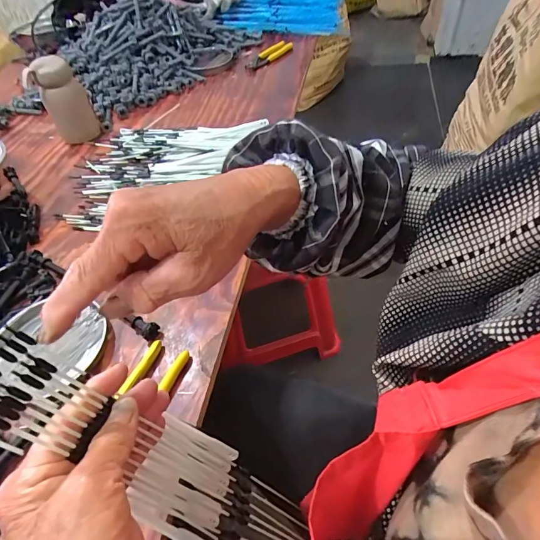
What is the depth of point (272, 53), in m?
0.917
